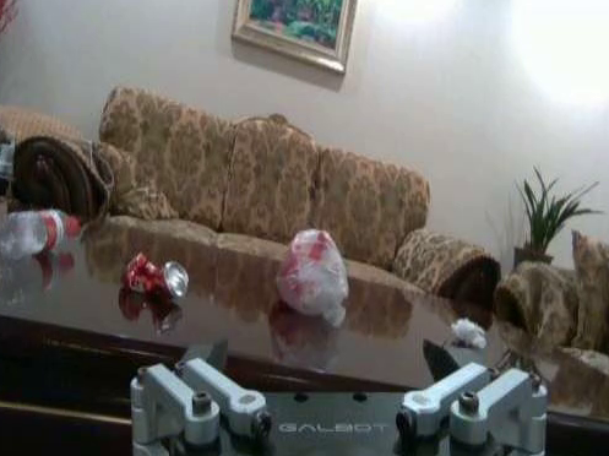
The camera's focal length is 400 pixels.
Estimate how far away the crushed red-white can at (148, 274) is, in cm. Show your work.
Real size ~ 11.9 cm
Edges: (126, 269), (187, 285)
Apparent size = sqrt((187 - 126)**2 + (285 - 269)**2) = 63 px
Depth = focal length * real size / apparent size = 400 * 11.9 / 63 = 75.6 cm
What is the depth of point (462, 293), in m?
2.053
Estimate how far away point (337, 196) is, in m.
2.564
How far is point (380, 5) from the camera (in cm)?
290.6
